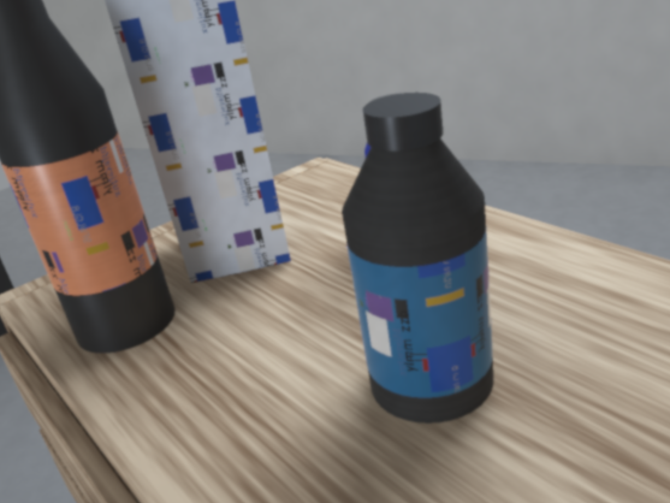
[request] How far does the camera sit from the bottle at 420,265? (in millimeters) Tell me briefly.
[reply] Depth: 252 millimeters.
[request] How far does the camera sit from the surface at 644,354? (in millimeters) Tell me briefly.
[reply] Depth: 308 millimeters.
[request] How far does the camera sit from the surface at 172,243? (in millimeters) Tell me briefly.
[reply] Depth: 494 millimeters.
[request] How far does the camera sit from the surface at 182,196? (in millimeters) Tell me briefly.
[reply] Depth: 407 millimeters.
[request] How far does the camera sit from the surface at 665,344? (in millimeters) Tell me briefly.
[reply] Depth: 312 millimeters.
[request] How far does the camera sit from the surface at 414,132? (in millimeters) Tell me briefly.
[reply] Depth: 242 millimeters.
